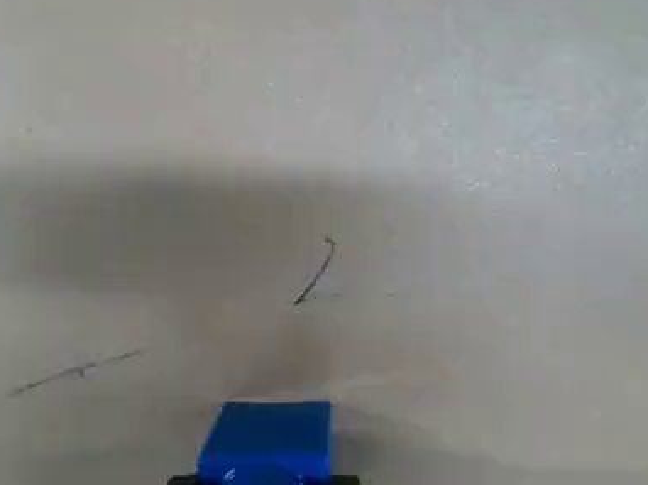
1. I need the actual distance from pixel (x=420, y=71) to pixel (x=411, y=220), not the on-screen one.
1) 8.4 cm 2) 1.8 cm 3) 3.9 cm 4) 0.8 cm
3) 3.9 cm
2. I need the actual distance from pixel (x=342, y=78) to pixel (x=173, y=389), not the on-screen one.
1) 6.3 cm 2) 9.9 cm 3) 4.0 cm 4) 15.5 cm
2) 9.9 cm
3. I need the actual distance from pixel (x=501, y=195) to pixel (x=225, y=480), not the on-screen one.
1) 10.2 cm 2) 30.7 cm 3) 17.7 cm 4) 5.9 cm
1) 10.2 cm
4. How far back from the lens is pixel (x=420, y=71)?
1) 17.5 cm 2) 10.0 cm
1) 17.5 cm
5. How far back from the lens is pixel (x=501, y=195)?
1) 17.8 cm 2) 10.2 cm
1) 17.8 cm
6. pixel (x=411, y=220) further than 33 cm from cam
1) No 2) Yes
1) No
